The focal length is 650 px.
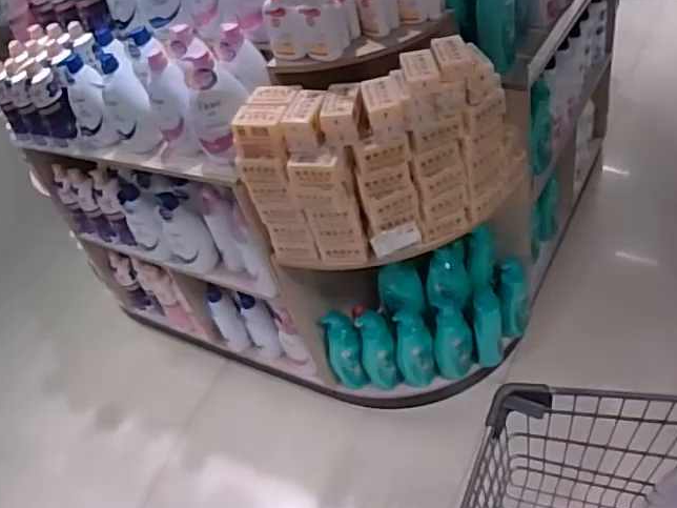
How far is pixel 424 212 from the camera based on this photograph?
1161 millimetres

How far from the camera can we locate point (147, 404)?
1.879m

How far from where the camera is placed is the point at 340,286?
1.466m

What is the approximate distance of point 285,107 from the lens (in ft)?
3.448

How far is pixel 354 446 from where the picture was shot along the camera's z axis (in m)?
1.648

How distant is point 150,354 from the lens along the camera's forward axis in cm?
200.4

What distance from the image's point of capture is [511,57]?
1195mm
